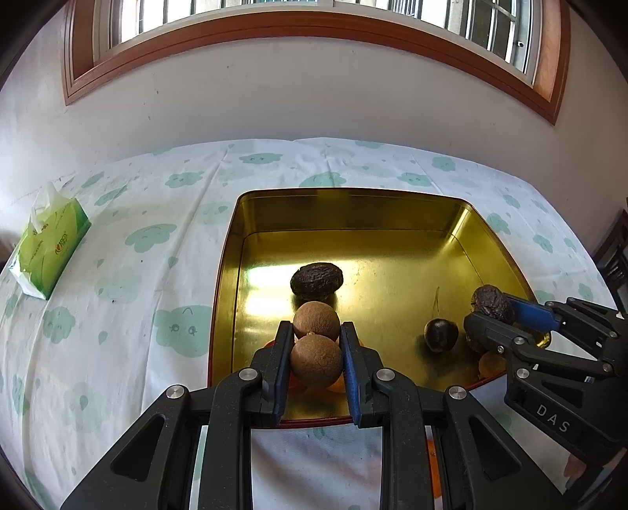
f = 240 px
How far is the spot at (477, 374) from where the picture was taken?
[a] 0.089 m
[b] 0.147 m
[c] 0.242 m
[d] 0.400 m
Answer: b
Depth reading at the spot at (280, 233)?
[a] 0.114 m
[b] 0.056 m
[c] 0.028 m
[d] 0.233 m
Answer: d
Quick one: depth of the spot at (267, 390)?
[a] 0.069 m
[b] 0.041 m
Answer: a
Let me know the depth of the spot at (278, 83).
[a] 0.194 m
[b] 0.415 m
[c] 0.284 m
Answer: b
